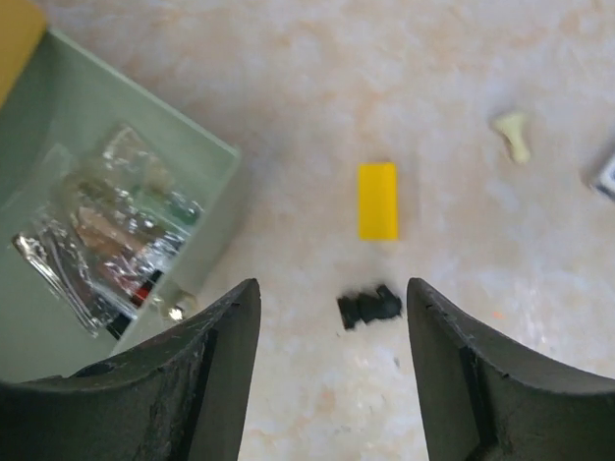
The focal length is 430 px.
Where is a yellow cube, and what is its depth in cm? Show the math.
Location: (377, 173)
Opposite edges: (377, 163), (379, 239)
Span in the image = sqrt((379 - 377)^2 + (239 - 163)^2) = 76 px
Actual span: about 4.9 cm
Distance = focal length * actual span / span in the image = 430 * 4.9 / 76 = 27.7 cm
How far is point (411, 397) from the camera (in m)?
0.29
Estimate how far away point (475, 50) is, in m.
0.30
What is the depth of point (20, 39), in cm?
23.9
